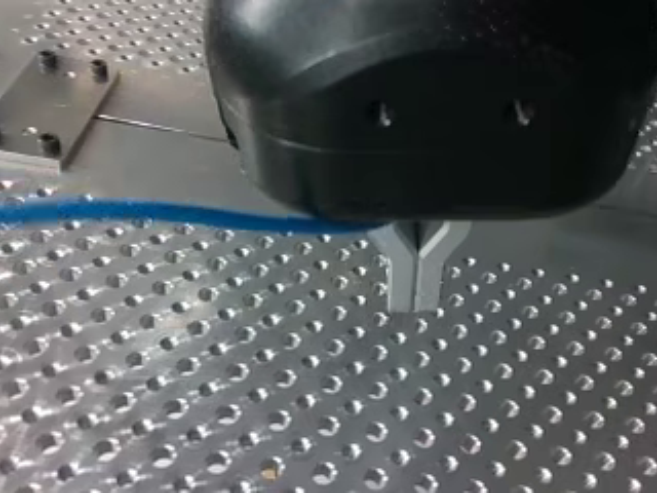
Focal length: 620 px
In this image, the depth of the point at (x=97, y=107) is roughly 14.7 in.
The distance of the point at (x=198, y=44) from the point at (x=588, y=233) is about 11.6 in.
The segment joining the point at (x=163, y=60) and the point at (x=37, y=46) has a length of 3.0 in.
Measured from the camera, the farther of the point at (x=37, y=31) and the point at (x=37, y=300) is the point at (x=37, y=31).
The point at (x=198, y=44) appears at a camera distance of 17.8 in.
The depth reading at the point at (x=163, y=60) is 16.8 in.
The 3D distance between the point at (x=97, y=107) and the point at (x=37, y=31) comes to 3.9 in.
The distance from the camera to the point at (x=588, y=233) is 14.5 in.
